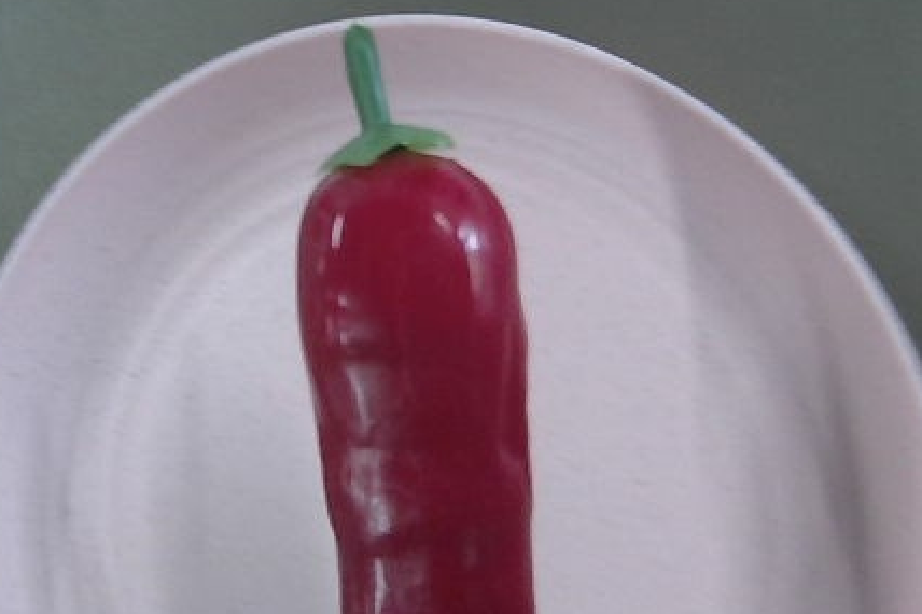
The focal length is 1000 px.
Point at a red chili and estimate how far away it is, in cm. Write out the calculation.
Pixel: (412, 322)
Opposite edges: (317, 424), (524, 399)
Apparent span = sqrt((524 - 317)^2 + (424 - 399)^2) = 209 px
True span: about 2.6 cm
Distance = focal length * true span / apparent span = 1000 * 2.6 / 209 = 12.4 cm
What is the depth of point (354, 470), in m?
0.122
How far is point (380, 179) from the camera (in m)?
0.121
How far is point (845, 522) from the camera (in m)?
0.209
